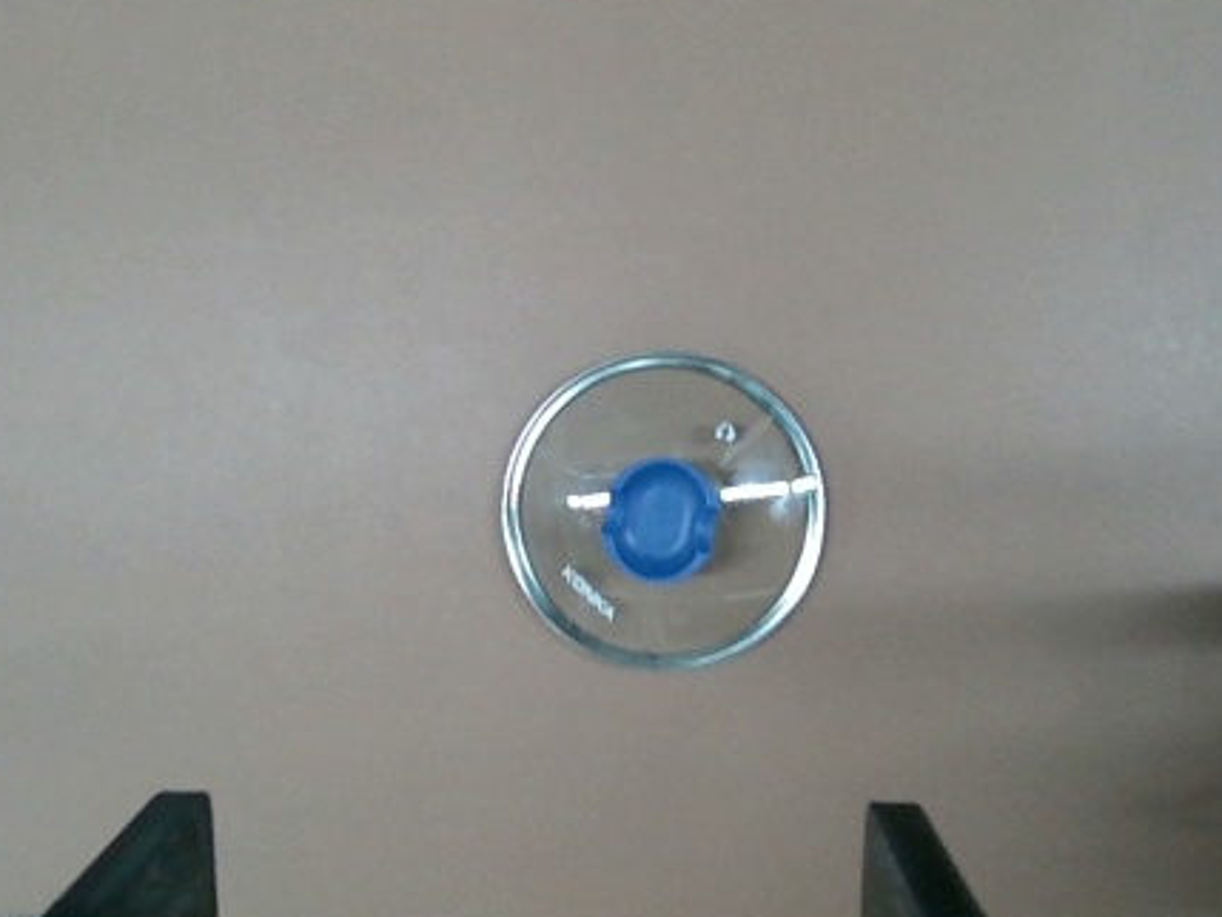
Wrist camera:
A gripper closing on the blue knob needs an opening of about 5.1 centimetres.
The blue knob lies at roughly 53.7 centimetres from the camera.
